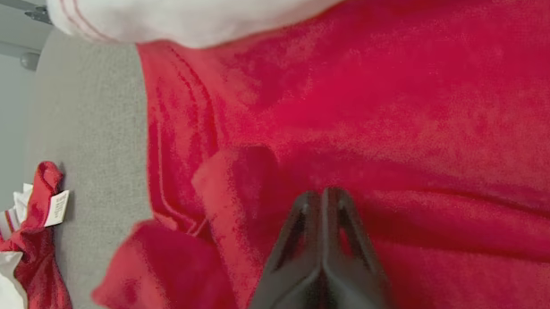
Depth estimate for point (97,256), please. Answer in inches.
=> approximately 13.0 inches
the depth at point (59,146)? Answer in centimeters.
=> approximately 43.1 centimeters
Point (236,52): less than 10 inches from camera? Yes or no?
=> yes
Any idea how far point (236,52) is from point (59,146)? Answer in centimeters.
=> approximately 36.3 centimeters
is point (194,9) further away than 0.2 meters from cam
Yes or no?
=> no
